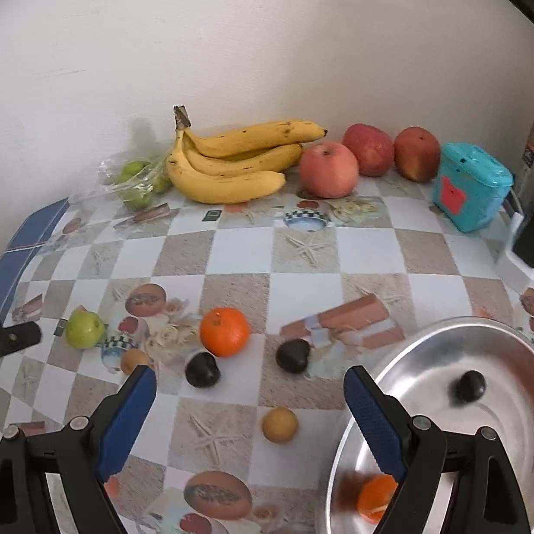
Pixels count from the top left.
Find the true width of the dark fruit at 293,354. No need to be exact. In reality, the dark fruit at 293,354 is 24 millimetres wide.
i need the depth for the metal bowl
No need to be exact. From the viewpoint of this photo, the metal bowl is 163 millimetres away.
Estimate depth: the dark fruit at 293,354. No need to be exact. The dark fruit at 293,354 appears at a camera distance of 190 millimetres.
